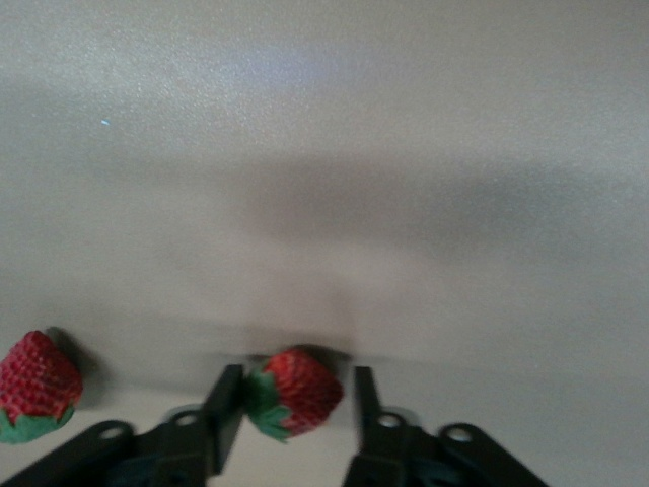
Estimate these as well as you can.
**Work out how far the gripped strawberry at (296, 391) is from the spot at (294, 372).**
~0.6cm.

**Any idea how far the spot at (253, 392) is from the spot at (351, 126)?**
~10.1cm.

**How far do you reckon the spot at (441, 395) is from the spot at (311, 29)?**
~15.1cm.

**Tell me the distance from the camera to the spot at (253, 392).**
~14.1cm.

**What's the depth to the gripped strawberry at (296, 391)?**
~13.8cm.

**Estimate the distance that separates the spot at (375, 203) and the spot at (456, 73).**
~5.2cm.

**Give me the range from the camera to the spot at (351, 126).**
~13.9cm.

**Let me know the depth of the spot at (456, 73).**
~13.4cm.

